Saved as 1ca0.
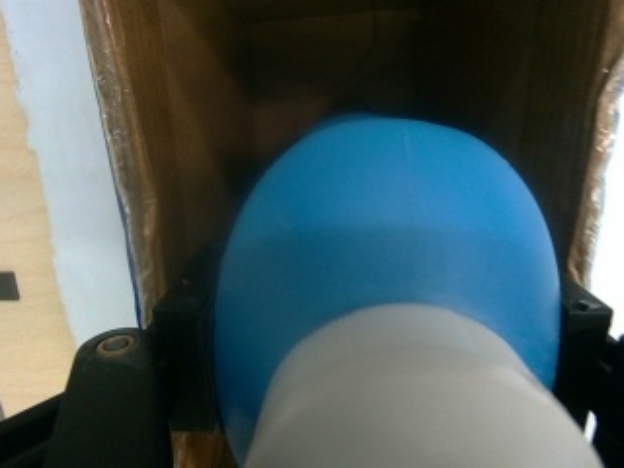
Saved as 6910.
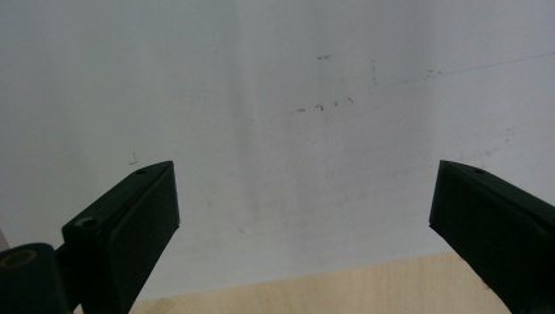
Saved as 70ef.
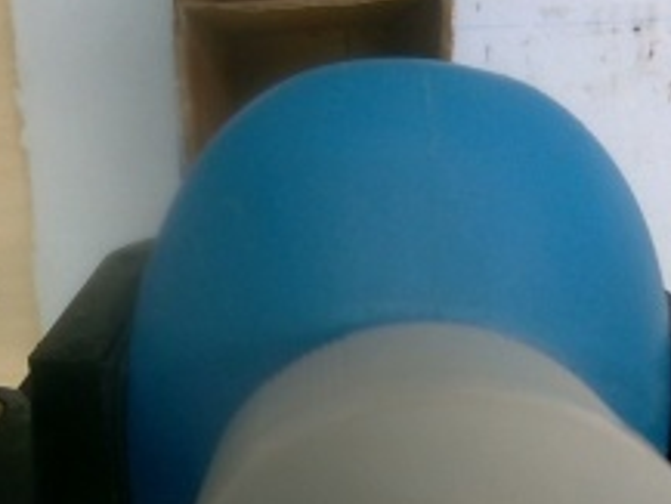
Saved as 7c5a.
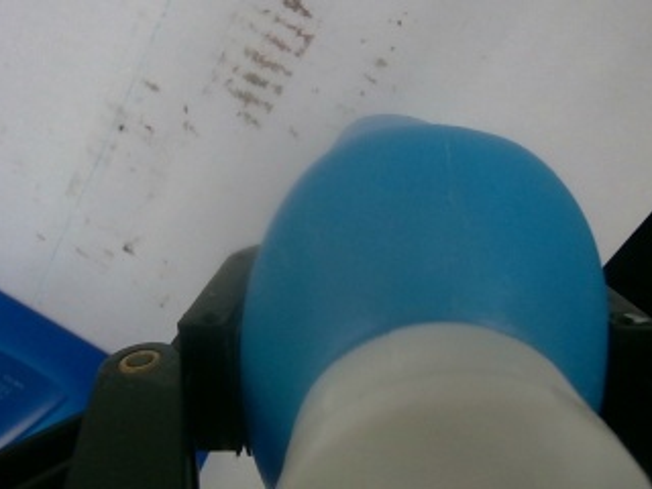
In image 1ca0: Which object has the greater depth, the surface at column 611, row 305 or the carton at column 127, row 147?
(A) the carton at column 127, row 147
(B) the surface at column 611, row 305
B
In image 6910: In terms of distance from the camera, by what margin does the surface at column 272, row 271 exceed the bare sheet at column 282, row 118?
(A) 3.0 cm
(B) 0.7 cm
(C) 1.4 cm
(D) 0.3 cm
A
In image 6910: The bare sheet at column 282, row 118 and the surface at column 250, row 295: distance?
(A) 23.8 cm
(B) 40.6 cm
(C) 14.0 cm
C
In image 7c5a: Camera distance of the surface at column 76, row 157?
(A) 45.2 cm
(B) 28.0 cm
B
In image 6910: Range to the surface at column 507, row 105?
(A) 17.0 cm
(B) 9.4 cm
A
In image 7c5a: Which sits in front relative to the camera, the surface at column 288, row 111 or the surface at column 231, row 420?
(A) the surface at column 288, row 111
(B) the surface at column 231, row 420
B
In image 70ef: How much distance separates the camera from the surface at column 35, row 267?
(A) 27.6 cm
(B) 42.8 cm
B
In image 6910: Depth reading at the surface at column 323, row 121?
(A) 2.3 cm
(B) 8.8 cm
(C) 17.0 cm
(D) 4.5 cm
C
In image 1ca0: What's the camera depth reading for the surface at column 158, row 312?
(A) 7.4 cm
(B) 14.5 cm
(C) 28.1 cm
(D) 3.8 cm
A
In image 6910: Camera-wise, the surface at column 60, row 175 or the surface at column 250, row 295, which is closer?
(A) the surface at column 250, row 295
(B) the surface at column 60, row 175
B
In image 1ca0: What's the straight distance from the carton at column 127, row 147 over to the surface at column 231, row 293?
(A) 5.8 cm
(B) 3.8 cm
B
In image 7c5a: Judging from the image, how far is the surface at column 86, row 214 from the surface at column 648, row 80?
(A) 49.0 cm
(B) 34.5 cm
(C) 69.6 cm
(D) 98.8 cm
B
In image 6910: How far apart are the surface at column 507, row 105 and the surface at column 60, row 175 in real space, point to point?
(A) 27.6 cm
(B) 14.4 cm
A
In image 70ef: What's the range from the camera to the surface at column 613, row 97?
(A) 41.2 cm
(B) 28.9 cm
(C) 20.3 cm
A
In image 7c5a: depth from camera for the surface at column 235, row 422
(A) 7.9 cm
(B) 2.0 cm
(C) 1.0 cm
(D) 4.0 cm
A
